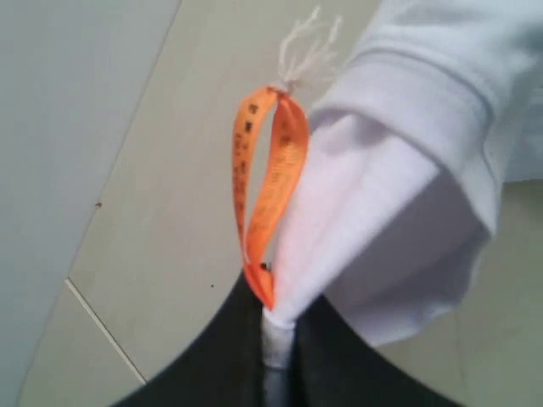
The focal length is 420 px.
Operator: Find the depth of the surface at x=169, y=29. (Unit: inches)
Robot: About 18.2 inches.
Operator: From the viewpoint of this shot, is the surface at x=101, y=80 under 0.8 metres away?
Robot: Yes.
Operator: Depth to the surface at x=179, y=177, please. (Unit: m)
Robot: About 0.456 metres.
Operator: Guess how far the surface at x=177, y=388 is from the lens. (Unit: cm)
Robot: About 6.3 centimetres.
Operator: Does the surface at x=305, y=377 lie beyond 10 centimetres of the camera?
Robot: No.
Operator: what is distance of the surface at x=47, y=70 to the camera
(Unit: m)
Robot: About 0.396 metres.
